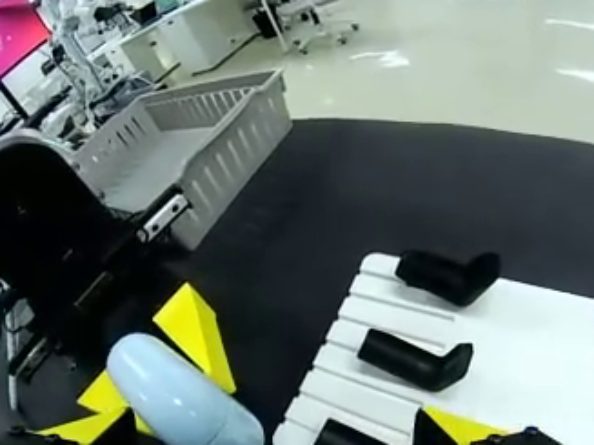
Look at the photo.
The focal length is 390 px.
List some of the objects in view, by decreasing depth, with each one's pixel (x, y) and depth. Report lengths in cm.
1. gray plastic crate: [209, 138]; 34.8 cm
2. black L-shaped part: [442, 276]; 22.4 cm
3. black L-shaped part: [398, 356]; 20.8 cm

